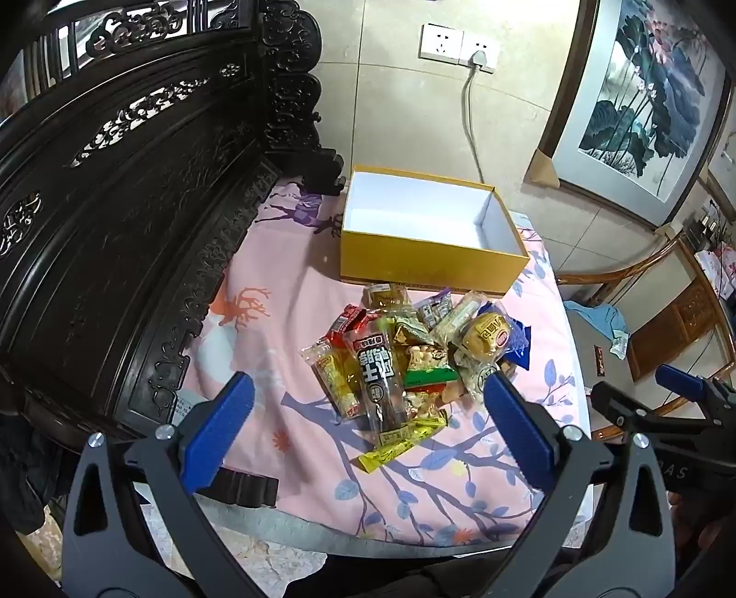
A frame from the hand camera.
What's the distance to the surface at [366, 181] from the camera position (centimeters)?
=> 58.9 centimeters
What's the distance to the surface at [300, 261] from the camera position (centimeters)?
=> 53.7 centimeters
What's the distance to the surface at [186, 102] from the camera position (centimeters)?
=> 27.5 centimeters
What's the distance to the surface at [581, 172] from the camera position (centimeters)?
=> 55.8 centimeters
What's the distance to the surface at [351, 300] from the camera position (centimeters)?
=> 49.3 centimeters
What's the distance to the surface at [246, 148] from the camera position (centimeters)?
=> 51.2 centimeters
